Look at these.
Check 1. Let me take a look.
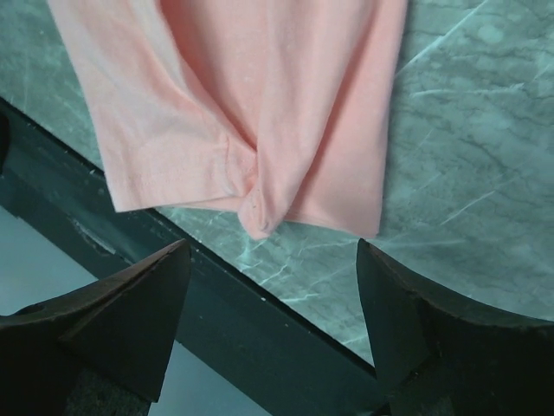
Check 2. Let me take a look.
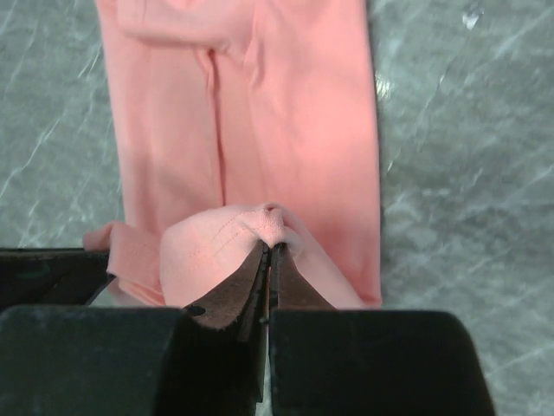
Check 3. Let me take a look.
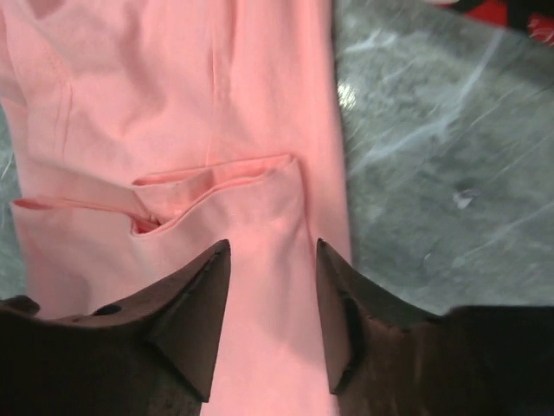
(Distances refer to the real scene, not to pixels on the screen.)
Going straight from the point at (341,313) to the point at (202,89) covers 0.15 m.
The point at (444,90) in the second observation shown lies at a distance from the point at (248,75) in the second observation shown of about 0.14 m.
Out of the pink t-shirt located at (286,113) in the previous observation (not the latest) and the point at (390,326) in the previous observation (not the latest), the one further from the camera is the pink t-shirt located at (286,113) in the previous observation (not the latest).
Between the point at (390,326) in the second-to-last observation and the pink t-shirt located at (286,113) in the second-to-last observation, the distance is 0.24 m.
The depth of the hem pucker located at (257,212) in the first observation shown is 0.20 m.
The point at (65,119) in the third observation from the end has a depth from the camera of 0.28 m.
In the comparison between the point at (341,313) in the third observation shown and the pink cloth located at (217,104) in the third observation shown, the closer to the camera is the point at (341,313) in the third observation shown.
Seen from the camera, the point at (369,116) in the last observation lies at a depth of 0.18 m.
